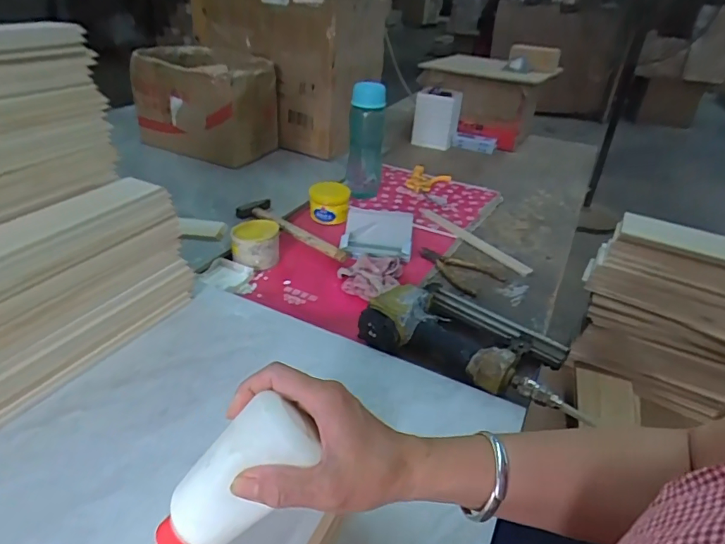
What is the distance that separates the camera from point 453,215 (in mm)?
1004

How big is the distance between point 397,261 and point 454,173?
0.706m

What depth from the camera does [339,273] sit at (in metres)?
0.773

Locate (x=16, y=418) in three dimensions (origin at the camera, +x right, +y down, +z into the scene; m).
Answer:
(-0.353, 0.149, 0.487)

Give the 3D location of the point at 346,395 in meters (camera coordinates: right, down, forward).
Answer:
(-0.011, 0.086, 0.330)

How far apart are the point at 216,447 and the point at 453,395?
1.046 ft

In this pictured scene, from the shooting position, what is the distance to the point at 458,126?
135.7cm

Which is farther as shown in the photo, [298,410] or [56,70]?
[56,70]

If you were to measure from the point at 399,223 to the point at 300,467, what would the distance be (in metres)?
0.641

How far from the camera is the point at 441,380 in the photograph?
0.572 metres

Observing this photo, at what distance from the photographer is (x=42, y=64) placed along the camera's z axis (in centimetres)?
50.9

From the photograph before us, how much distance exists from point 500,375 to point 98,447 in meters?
0.426

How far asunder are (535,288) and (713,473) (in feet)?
1.874

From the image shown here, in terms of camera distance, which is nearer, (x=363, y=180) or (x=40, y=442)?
(x=40, y=442)

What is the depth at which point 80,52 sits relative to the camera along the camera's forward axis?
1.726 ft

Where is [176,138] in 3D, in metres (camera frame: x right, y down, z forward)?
(-0.438, -0.315, 1.125)

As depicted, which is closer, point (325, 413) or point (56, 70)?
point (325, 413)

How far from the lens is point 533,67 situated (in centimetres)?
132.3

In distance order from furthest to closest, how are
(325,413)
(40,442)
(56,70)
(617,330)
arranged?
1. (617,330)
2. (56,70)
3. (40,442)
4. (325,413)

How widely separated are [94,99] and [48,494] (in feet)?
1.365

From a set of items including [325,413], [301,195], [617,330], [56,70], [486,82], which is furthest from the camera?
[486,82]

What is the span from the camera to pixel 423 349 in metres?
0.595

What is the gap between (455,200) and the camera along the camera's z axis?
106.9cm
